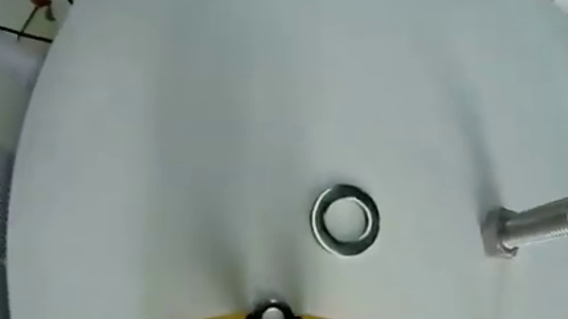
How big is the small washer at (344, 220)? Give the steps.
Real size ≈ 3.4 cm
Edge pixels: (344, 184), (344, 256)
Apparent size = 256 - 184 = 72 px
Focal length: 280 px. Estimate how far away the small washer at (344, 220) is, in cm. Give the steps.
Distance = focal length × real size / apparent size = 280 × 3.4 / 72 = 13.2 cm
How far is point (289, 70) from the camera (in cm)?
15.0
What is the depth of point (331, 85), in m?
0.148
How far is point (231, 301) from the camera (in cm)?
11.9
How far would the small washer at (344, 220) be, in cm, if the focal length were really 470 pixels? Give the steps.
Distance = focal length × real size / apparent size = 470 × 3.4 / 72 = 22.2 cm
